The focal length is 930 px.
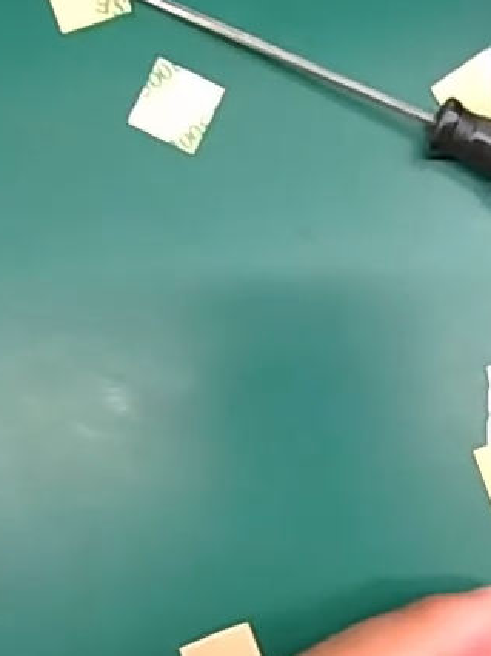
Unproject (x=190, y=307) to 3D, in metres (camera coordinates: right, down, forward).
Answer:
(-0.011, -0.004, 0.197)

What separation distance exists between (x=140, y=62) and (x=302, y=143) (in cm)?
3.8

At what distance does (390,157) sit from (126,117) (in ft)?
0.183

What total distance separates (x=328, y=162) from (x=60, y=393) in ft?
0.243

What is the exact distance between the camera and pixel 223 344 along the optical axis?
0.198 m

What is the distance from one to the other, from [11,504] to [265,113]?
97 mm

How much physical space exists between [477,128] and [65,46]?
87mm

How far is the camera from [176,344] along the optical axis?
19.6cm

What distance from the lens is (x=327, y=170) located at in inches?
7.87

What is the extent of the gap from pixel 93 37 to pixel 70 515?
0.100m

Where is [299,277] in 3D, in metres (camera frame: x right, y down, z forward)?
(0.012, -0.010, 0.200)

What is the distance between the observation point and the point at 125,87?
0.201m

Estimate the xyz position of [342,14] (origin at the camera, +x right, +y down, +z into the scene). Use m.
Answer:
(0.021, -0.066, 0.202)

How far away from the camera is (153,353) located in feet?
0.643

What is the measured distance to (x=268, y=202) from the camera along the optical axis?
20.0 cm

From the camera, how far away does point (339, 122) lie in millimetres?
199

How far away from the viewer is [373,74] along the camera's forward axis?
200 mm

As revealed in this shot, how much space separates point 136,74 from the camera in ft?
0.660
